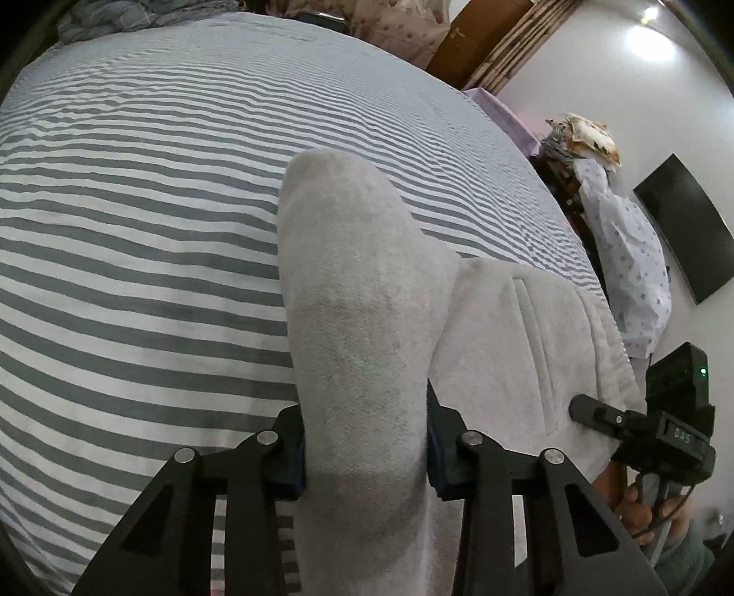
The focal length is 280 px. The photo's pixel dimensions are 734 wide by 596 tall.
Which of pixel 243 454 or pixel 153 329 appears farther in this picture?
pixel 153 329

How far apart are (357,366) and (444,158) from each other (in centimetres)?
43.4

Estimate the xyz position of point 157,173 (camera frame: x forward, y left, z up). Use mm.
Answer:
(155, 163, 106)

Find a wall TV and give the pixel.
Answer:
(688, 229)

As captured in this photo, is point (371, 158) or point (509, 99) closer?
point (371, 158)

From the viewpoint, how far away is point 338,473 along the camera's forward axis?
7.5cm

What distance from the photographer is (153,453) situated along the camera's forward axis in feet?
0.303

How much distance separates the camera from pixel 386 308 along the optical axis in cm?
9.7

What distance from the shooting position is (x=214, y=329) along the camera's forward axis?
5.35 inches

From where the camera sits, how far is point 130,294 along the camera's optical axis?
11.7cm

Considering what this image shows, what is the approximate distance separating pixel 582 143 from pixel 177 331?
7.557 feet

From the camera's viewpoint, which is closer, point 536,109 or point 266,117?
point 266,117

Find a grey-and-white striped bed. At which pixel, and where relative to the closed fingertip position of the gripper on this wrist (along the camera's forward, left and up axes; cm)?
(137,229), offset (0.2, 15.0, 8.7)

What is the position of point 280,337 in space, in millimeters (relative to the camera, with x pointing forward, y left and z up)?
(152, 49, -16)

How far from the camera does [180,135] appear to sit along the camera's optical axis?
180mm

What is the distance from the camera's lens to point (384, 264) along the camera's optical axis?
0.104m

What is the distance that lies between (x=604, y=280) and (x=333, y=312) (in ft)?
5.784

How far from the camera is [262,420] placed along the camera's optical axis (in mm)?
128

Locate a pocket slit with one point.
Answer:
[532, 330]

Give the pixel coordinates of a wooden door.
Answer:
(477, 41)

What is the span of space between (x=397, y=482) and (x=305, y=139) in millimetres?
306
